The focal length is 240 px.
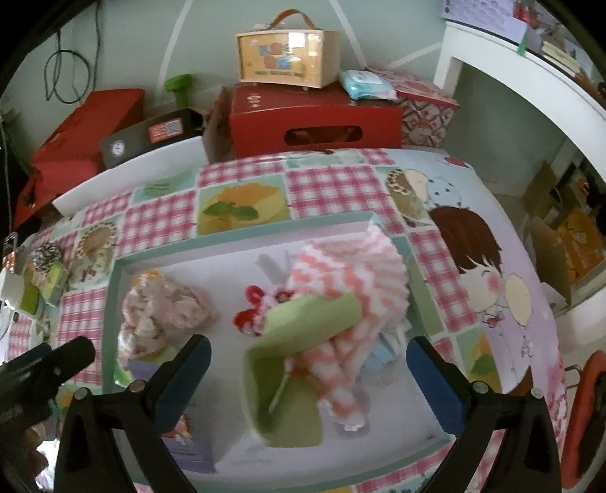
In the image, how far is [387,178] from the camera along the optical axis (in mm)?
303

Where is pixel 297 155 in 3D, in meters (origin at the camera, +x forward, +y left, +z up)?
(0.329, 0.009, 0.134)

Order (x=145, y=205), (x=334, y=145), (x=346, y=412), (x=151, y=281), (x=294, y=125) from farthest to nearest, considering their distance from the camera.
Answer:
(x=334, y=145) → (x=294, y=125) → (x=145, y=205) → (x=151, y=281) → (x=346, y=412)

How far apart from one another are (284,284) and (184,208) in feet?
0.56

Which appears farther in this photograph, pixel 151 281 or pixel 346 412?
pixel 151 281

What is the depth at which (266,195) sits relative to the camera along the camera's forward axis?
0.28 metres

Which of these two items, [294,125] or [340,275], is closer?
[340,275]

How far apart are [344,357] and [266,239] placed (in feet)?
0.45

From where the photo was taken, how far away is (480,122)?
2.033 ft

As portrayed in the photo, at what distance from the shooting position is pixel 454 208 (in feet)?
0.89

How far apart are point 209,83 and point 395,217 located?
0.57 metres

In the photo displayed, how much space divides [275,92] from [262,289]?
0.41 meters

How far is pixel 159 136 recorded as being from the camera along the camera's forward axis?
0.31m

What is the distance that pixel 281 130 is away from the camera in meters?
0.38

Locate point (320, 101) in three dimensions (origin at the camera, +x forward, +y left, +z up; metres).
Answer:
(0.378, -0.031, 0.273)

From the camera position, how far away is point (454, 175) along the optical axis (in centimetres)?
31.5

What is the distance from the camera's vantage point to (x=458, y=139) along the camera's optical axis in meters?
0.69

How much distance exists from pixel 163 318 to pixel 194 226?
132 millimetres

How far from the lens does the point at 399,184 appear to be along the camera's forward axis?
298mm

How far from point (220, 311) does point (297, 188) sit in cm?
17.2

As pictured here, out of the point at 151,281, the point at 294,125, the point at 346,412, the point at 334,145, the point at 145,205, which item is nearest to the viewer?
the point at 346,412

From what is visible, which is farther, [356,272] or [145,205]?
[145,205]

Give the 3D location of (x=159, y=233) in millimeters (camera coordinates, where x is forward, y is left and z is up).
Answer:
(255, 179, 20)
